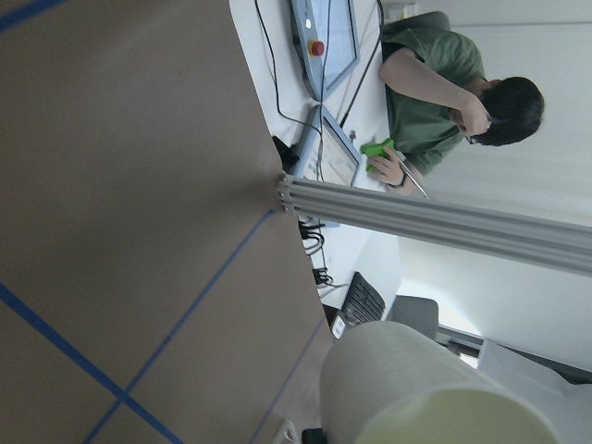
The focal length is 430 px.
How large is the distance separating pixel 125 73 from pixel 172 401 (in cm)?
43.1

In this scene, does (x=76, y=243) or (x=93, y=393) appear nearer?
(x=76, y=243)

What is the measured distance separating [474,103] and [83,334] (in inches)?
44.41

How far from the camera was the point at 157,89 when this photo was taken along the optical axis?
46.8 cm

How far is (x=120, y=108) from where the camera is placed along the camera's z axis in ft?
1.42

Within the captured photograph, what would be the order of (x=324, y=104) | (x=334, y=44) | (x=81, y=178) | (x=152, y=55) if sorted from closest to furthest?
(x=81, y=178), (x=152, y=55), (x=334, y=44), (x=324, y=104)

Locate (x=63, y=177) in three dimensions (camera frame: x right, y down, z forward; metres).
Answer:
(-0.216, -0.044, 0.398)

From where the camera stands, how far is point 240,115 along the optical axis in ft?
1.95

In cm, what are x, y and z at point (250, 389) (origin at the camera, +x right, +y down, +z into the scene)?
(-8.4, 29.9, 77.7)

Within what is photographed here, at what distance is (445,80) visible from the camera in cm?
119.0

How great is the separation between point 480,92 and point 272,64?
30.75 inches

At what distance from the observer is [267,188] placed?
684mm

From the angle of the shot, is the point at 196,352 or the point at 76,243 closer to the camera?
the point at 76,243

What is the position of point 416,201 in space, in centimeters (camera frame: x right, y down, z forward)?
(16.8, -3.3, 60.2)

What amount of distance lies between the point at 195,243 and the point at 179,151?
0.13m

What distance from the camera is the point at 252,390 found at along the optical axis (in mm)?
784

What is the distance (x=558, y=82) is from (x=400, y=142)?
1.27 meters

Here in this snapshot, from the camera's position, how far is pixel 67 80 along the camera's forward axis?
383 millimetres

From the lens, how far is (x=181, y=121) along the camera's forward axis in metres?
0.51

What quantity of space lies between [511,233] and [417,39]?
87.4 cm

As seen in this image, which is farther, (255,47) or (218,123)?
(255,47)

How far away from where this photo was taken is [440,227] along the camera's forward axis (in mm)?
591

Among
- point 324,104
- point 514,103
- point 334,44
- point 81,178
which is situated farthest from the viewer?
point 514,103
